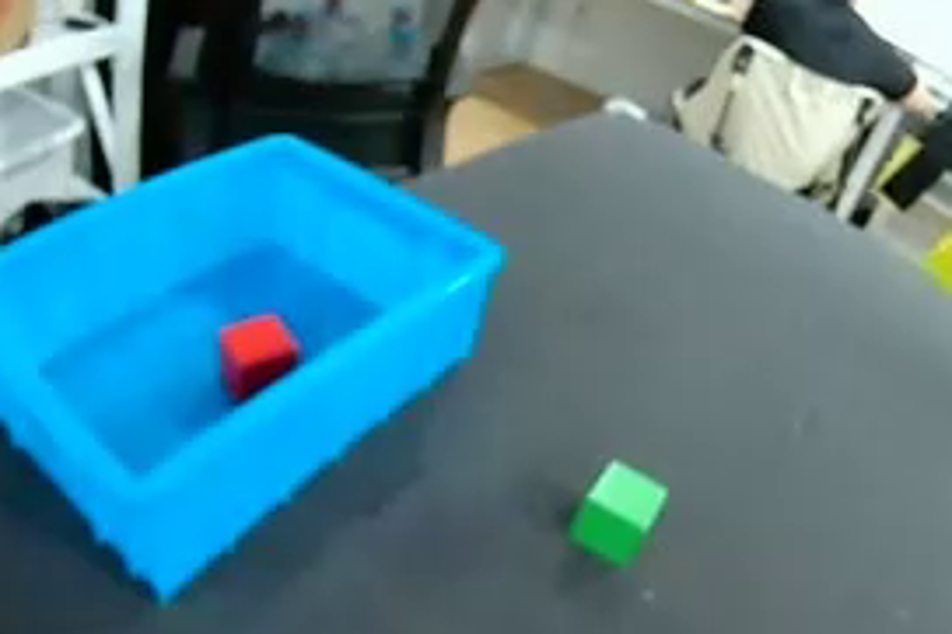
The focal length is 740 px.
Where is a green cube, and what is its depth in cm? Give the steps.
Location: (621, 509)
Endpoints: (596, 554), (638, 469)
Apparent size = √((638 - 596)² + (554 - 469)²) = 95 px
True size ≈ 4.3 cm
Depth = focal length · true size / apparent size = 740 · 4.3 / 95 = 33.5 cm
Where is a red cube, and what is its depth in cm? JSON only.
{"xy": [260, 348], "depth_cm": 31.4}
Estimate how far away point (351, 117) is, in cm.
111.7
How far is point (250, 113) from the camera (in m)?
1.043
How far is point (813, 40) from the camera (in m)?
1.752
